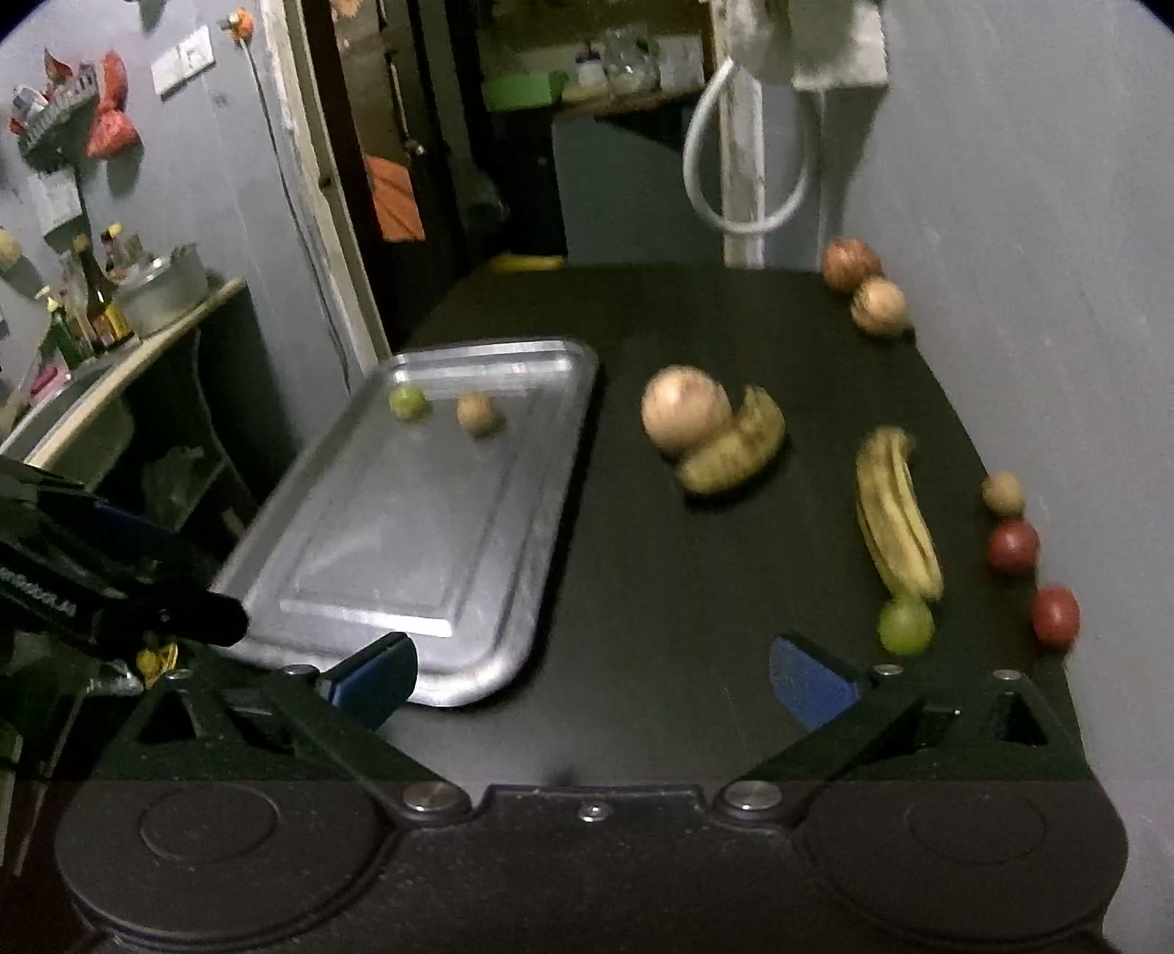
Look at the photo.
> If a lamp at the camera lit two equally pale objects, which would get more light, the small brown fruit near x=478, y=414 or the green fruit near x=906, y=624?
The green fruit.
> To drag the green fruit near x=906, y=624 away from the centre of the photo, which way should it be pulled, right or left?
Right.
> Dragging both straight at the camera, does the small brown fruit near x=478, y=414 reach it before the green fruit near x=906, y=624?
No.
> Would turning the camera left swing it toward or away from the green fruit near x=906, y=624?
Away from.
